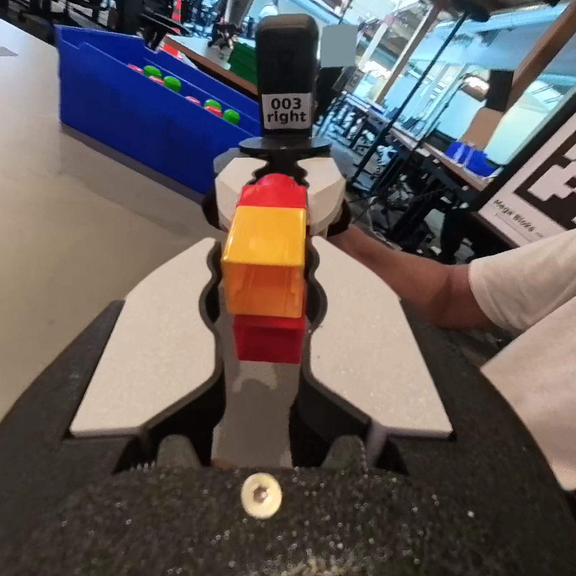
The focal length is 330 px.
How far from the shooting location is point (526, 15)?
4412mm

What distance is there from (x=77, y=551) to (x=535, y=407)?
42.2 centimetres

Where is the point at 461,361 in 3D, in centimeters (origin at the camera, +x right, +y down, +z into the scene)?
(3.9, 1.6, 7.9)

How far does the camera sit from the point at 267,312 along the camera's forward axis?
5.36 inches

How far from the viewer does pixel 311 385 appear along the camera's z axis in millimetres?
72

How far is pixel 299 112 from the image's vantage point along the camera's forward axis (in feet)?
0.847

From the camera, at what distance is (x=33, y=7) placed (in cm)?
277.0

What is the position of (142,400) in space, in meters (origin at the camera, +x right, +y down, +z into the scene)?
(-0.030, 0.022, 0.067)

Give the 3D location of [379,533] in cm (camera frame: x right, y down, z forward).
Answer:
(1.2, 3.3, 4.9)

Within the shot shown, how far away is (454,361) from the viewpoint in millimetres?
79

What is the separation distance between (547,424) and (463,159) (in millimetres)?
2680

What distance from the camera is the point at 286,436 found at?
0.235 meters

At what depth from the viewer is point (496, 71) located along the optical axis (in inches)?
82.04

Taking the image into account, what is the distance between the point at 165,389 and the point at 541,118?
609.8 cm

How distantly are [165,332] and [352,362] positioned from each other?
0.149ft

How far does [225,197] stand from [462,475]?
159 mm

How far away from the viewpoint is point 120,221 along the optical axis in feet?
1.002

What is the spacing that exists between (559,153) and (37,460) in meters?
0.838
